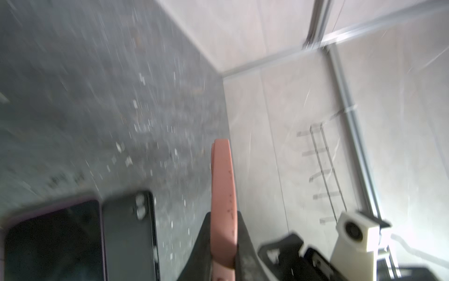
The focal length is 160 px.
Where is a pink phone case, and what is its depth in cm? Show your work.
Pixel: (223, 184)
Opposite edges: (211, 210), (236, 210)
Size in the image = 236 - 211 = 25 px
Physical size ~ 1.2 cm
Distance from the camera = focal length * physical size / size in the image = 160 * 1.2 / 25 = 7.7 cm
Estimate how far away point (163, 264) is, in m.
0.26
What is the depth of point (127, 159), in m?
0.23
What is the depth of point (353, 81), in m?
0.61
